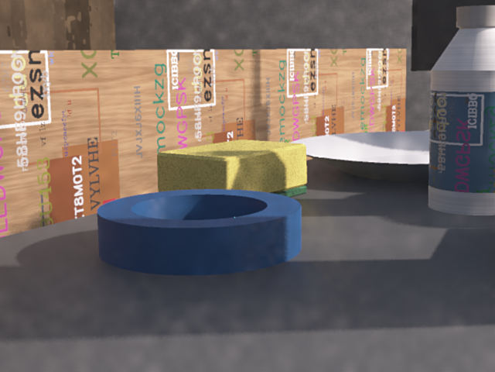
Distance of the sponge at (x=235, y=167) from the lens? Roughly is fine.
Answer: 54 cm
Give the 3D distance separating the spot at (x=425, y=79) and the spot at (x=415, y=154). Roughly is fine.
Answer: 295 cm
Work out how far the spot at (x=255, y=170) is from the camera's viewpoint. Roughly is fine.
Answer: 56 cm
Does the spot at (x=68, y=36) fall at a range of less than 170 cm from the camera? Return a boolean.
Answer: False
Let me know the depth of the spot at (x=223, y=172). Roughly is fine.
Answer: 54 cm
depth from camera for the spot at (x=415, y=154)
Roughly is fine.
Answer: 81 cm
